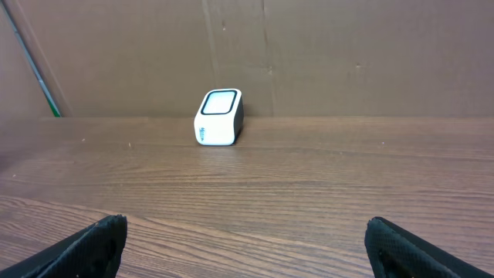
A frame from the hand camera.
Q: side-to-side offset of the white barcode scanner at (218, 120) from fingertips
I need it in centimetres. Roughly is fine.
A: 6 centimetres left
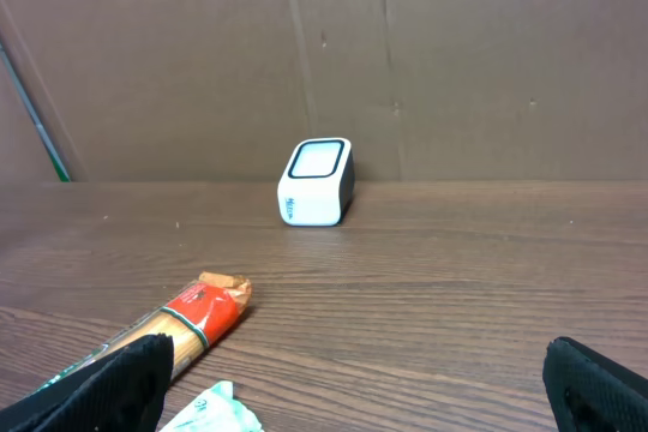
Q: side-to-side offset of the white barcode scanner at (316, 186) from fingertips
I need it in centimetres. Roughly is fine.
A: 6 centimetres left
